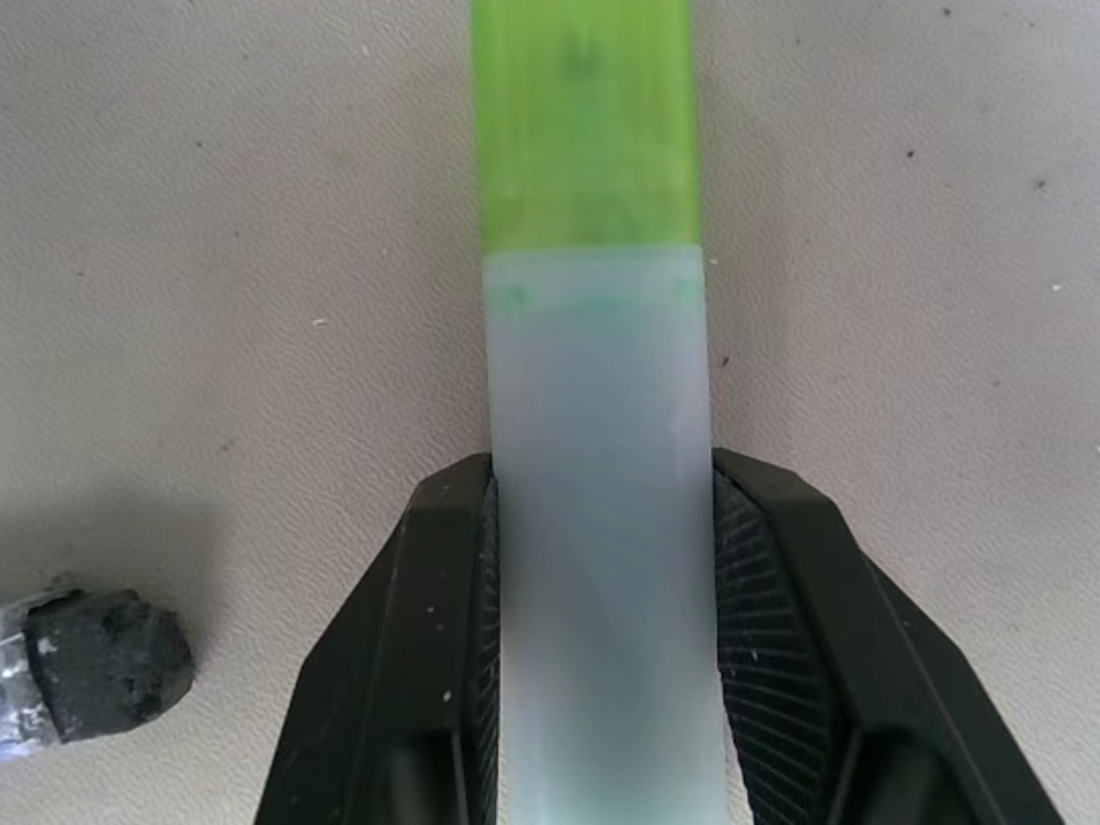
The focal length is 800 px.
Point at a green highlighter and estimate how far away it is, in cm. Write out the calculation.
Pixel: (584, 82)
Endpoints: (492, 428), (707, 418)
Apparent span = √((707 − 492)² + (428 − 418)²) = 215 px
Real span ≈ 2.3 cm
Depth = focal length × real span ÷ apparent span = 800 × 2.3 ÷ 215 = 8.6 cm
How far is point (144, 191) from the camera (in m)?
0.099
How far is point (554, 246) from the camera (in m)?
0.082
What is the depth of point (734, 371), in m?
0.101
